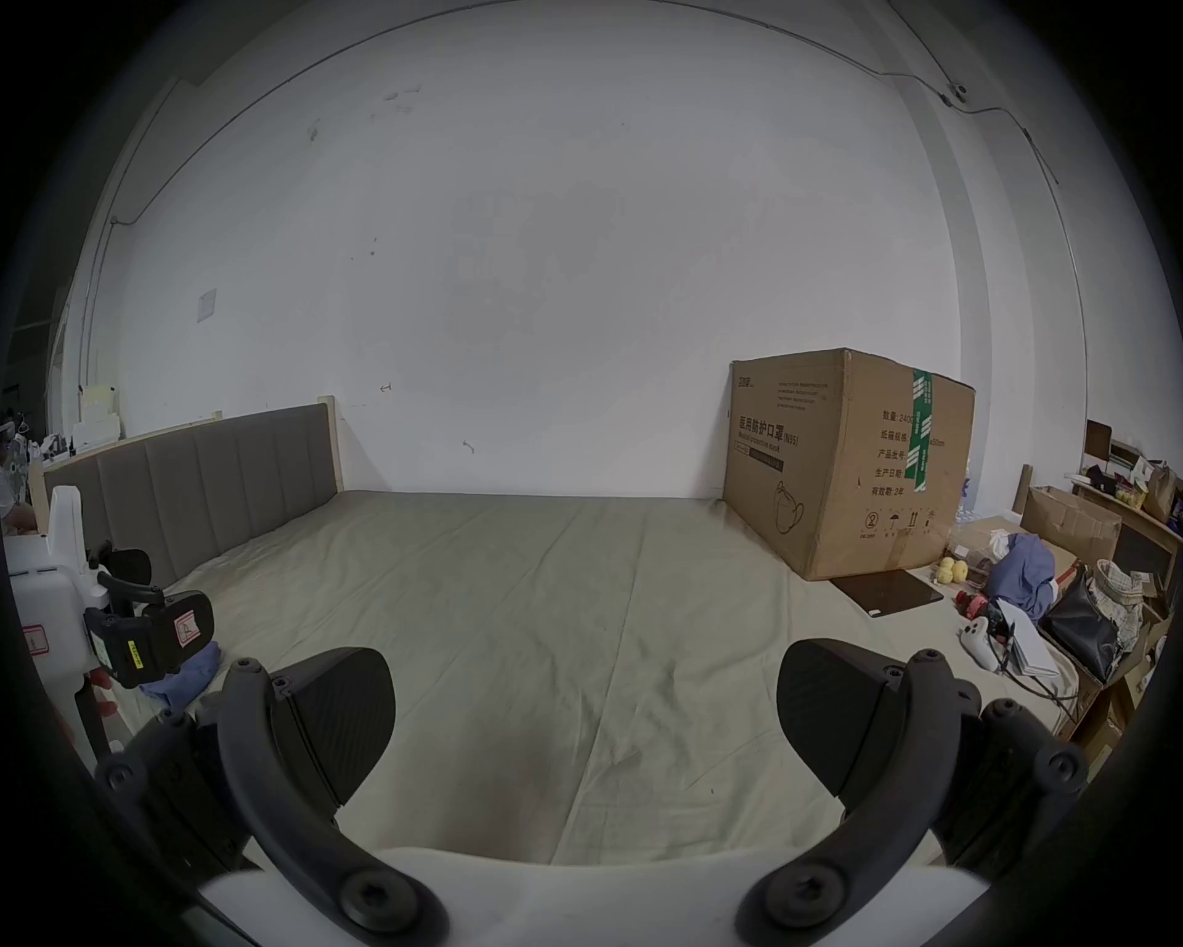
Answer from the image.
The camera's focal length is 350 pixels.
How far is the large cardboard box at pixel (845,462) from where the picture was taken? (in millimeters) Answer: Around 588 mm.
